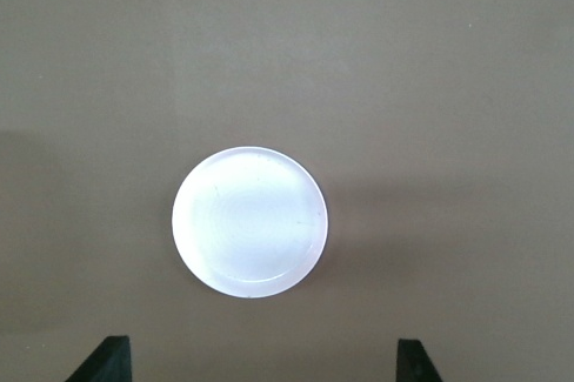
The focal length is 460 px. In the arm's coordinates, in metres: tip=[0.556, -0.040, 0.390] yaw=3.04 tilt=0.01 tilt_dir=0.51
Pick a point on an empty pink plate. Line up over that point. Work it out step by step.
Empty pink plate: at (249, 220)
Where the gripper would land: (289, 194)
Error right in the picture ~ -0.048 m
Error up in the picture ~ -0.031 m
Picture right, in the arm's axes = (cos(yaw), sin(yaw)) = (cos(3.04), sin(3.04)) = (-0.995, 0.101)
Picture up, in the arm's axes = (-sin(yaw), cos(yaw)) = (-0.101, -0.995)
Move = error right * picture right + error up * picture up = -0.048 * (-0.995, 0.101) + (-0.031) * (-0.101, -0.995) = (0.051, 0.026) m
Target = tip + move = (0.556, -0.040) + (0.051, 0.026) = (0.607, -0.014) m
Length of the move = sqrt(0.051**2 + 0.026**2) = 0.057 m
Lined up already (within 0.02 m)? 0.057 >= 0.02, so no
